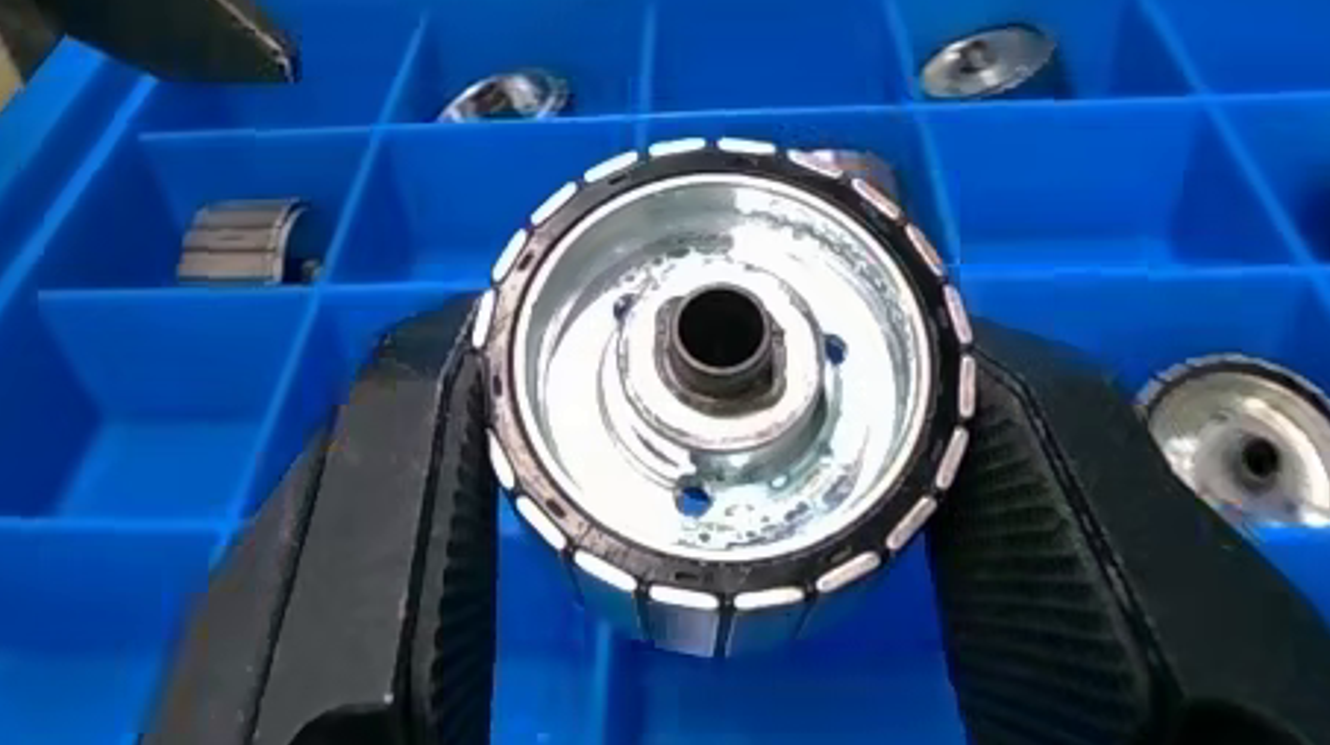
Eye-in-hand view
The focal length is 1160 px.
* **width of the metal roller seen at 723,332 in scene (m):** 0.037
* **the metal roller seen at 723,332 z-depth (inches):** 3.4
